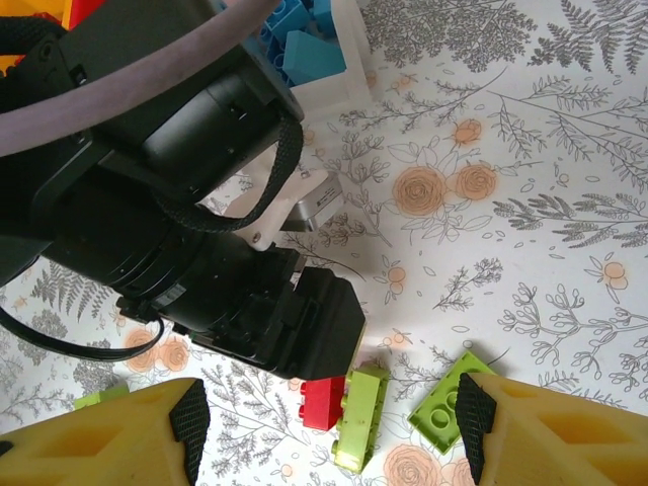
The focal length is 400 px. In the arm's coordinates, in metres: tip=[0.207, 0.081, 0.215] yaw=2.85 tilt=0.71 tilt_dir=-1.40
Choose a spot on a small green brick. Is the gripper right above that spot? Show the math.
Small green brick: pixel (432, 419)
Going straight down, the gripper lands at: (432, 341)
Offset right in the picture ~ -0.002 m
Offset up in the picture ~ -0.051 m
Picture right, in the arm's axes = (cos(yaw), sin(yaw)) = (cos(2.85), sin(2.85)) = (-0.958, 0.287)
Picture up, in the arm's axes = (-sin(yaw), cos(yaw)) = (-0.287, -0.958)
Move = offset right * picture right + offset up * picture up = -0.002 * (-0.958, 0.287) + (-0.051) * (-0.287, -0.958) = (0.017, 0.048) m
Goal = tip + move = (0.207, 0.081) + (0.017, 0.048) = (0.224, 0.129) m
Length of the move = sqrt(0.017**2 + 0.048**2) = 0.051 m
Lined up (within 0.02 m)? 0.051 >= 0.02, so no
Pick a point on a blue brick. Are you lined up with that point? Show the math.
Blue brick: pixel (311, 60)
Going straight down, the gripper lands at: (432, 341)
Offset right in the picture ~ -0.072 m
Offset up in the picture ~ 0.212 m
Picture right, in the arm's axes = (cos(yaw), sin(yaw)) = (cos(2.85), sin(2.85)) = (-0.958, 0.287)
Picture up, in the arm's axes = (-sin(yaw), cos(yaw)) = (-0.287, -0.958)
Move = offset right * picture right + offset up * picture up = -0.072 * (-0.958, 0.287) + 0.212 * (-0.287, -0.958) = (0.008, -0.224) m
Goal = tip + move = (0.207, 0.081) + (0.008, -0.224) = (0.215, -0.143) m
Length of the move = sqrt(0.008**2 + (-0.224)**2) = 0.224 m
Lined up (within 0.02 m)? 0.224 >= 0.02, so no
